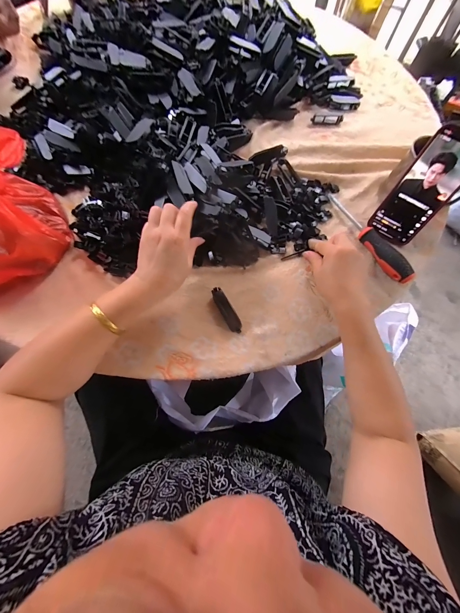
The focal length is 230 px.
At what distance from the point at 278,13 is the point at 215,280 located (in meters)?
0.58

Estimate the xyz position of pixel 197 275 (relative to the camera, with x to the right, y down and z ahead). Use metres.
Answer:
(-0.053, -0.050, 0.374)

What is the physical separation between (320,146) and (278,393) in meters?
0.52

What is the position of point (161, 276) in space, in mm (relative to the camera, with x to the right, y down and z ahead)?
(-87, -37, 295)

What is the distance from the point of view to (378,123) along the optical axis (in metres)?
0.51

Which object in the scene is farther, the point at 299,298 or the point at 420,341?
the point at 420,341

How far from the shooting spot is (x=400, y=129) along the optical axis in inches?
19.67

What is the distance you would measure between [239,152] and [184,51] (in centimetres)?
20.6

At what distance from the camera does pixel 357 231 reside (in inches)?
16.30

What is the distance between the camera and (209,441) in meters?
0.43

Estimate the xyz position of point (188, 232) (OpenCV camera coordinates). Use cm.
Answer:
(-5.4, -9.7, 30.5)

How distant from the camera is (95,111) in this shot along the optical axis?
0.42 m

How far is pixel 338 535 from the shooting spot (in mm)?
229

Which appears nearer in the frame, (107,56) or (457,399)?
(107,56)

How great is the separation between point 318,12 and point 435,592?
7.326ft

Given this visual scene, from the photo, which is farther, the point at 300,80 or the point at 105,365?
the point at 300,80

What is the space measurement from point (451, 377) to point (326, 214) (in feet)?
3.49

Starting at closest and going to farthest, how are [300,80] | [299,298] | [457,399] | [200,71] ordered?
[299,298]
[200,71]
[300,80]
[457,399]

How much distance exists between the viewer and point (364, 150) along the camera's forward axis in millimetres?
473

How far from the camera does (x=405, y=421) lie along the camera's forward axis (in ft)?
1.00

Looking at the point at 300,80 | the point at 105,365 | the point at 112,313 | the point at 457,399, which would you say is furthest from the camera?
the point at 457,399

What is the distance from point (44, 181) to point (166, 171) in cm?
24.8

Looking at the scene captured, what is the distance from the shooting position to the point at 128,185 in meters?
0.40
